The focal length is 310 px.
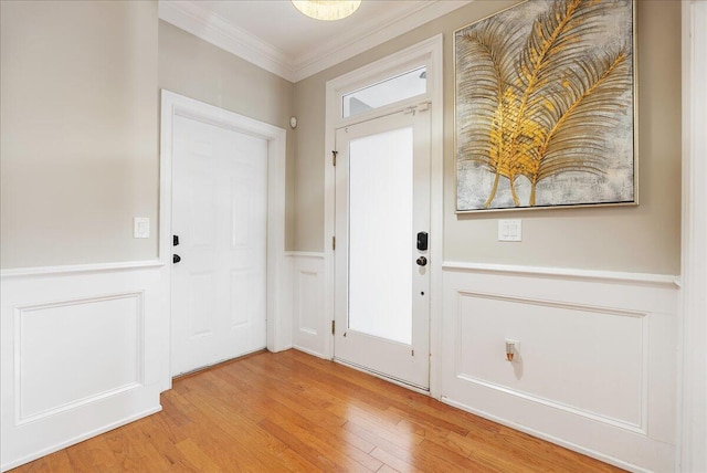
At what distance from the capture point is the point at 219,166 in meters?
2.72

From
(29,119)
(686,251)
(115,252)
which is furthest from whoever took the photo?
(115,252)

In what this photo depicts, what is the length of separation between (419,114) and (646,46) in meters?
1.22

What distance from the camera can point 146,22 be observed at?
78.7 inches

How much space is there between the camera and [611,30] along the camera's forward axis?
61.8 inches

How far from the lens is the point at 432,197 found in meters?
2.23

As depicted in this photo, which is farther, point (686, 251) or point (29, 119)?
point (29, 119)

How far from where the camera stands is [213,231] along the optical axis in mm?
2691

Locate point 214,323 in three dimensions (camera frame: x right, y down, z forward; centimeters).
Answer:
(-120, 75, 271)

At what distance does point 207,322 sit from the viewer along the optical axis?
2.66m

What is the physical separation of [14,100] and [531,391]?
3.16m

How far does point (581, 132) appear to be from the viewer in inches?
65.3

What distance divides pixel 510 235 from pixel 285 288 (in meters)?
2.09

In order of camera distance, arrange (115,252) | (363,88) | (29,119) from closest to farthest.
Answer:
(29,119)
(115,252)
(363,88)

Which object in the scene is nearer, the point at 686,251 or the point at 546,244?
the point at 686,251

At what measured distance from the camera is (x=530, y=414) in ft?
5.97

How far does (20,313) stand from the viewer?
5.17 ft

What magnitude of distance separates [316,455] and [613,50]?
100 inches

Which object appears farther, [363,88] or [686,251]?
[363,88]

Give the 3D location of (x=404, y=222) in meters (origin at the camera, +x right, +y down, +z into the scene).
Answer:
(0.40, -0.11, 2.41)

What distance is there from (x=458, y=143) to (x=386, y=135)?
2.11ft

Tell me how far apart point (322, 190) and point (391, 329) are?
4.56 feet

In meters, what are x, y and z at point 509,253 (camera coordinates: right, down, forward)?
(0.96, 0.11, 1.92)
